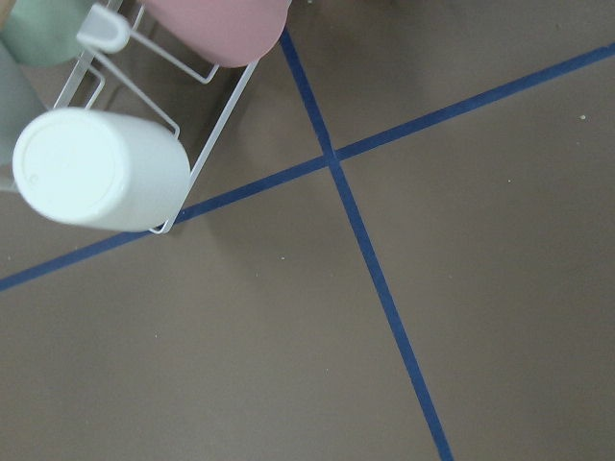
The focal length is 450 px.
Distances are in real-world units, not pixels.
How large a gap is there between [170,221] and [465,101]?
0.856 feet

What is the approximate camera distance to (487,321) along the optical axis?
363mm

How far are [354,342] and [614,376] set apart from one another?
211 mm

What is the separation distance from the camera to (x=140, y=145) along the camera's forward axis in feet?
0.760

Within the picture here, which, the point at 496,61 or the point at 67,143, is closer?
the point at 67,143

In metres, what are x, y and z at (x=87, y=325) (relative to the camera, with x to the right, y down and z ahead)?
(-0.189, 0.079, 0.383)

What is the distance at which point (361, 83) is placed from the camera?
36.6 cm

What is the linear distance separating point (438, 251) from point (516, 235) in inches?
2.48

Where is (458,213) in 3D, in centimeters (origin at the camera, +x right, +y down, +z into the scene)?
(12.2, -1.6, 36.3)

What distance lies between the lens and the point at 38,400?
0.387 m

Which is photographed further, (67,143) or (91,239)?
(91,239)

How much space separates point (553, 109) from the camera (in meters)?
0.357

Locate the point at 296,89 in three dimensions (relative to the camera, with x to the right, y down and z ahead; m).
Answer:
(-0.009, -0.118, 0.369)

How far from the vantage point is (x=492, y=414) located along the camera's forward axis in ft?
1.195

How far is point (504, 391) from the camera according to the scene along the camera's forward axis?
363 mm

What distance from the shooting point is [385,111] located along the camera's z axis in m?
0.365

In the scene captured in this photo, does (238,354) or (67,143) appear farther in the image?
(238,354)

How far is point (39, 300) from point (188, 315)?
0.132 metres

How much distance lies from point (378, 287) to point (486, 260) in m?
0.090

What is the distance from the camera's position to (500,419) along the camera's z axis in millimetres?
364

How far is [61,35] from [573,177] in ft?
1.261
